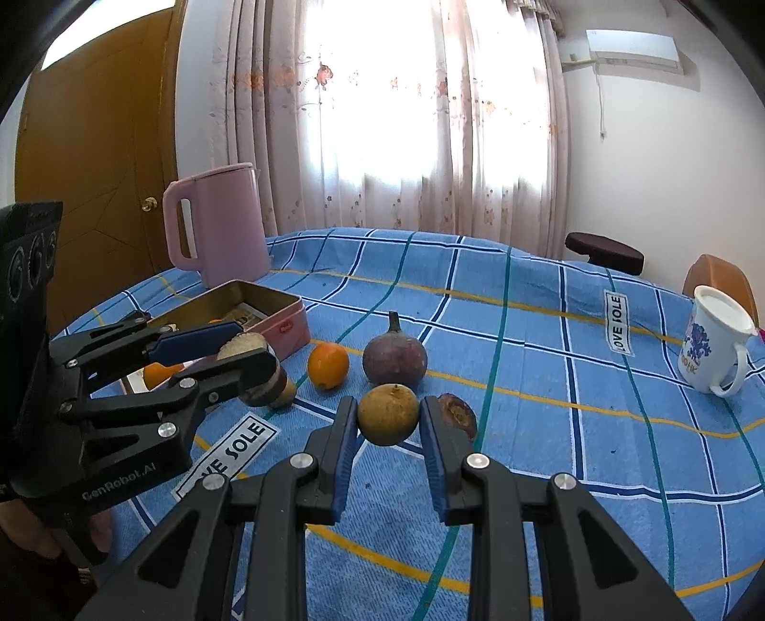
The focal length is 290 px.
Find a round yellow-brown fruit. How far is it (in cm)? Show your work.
Location: (388, 413)
Edge pixels: (388, 383), (388, 446)
Span in pixels = 446 - 383 = 63 px
Actual span ~ 2.5 cm
Distance from the camera = focal length * actual span / span in pixels = 290 * 2.5 / 63 = 11.5 cm
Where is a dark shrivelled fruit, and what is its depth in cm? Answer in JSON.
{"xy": [458, 413], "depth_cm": 18.0}
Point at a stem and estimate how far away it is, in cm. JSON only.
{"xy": [394, 322], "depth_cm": 23.5}
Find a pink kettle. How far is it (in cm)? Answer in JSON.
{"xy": [217, 224], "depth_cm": 41.4}
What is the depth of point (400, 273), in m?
0.421
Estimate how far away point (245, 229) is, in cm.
44.6
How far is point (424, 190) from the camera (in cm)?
134.2
